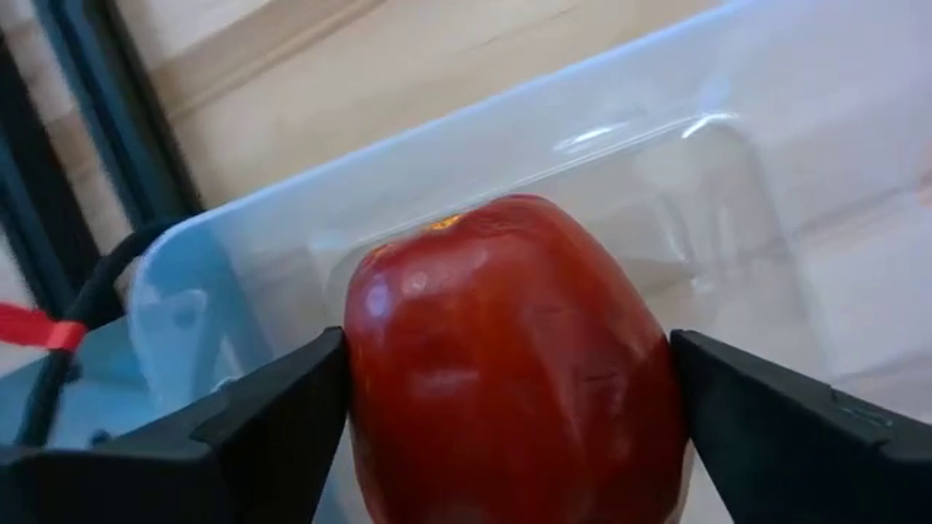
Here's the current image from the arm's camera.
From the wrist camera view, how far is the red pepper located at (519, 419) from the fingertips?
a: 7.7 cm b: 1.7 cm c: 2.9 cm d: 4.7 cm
c
